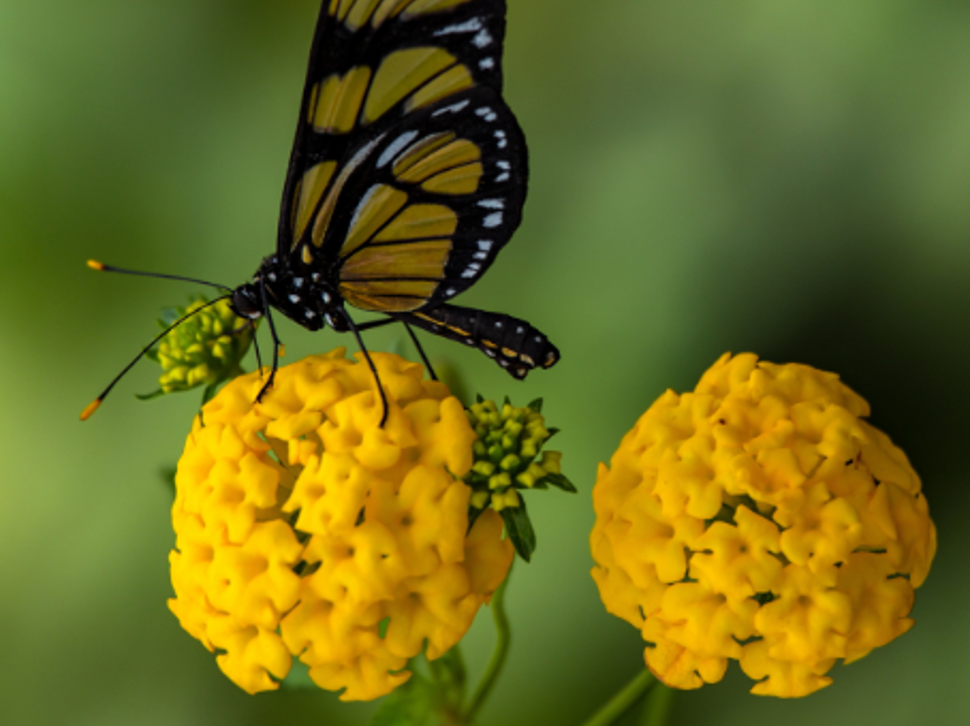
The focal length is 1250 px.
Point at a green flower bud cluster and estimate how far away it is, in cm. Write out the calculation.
Location: (511, 464)
Edges: (507, 400), (522, 558)
Apparent size = √((522 - 507)² + (558 - 400)²) = 159 px
Real size ≈ 1.3 cm
Distance = focal length · real size / apparent size = 1250 · 1.3 / 159 = 10.2 cm
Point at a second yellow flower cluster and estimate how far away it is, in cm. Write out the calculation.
Location: (761, 530)
Edges: (599, 517), (932, 543)
Apparent size = √((932 - 599)² + (543 - 517)²) = 334 px
Real size ≈ 2.7 cm
Distance = focal length · real size / apparent size = 1250 · 2.7 / 334 = 10.1 cm
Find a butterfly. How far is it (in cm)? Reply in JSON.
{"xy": [402, 137], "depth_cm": 12.2}
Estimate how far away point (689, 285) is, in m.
0.160
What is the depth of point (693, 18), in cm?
16.6
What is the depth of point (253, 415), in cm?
10.3
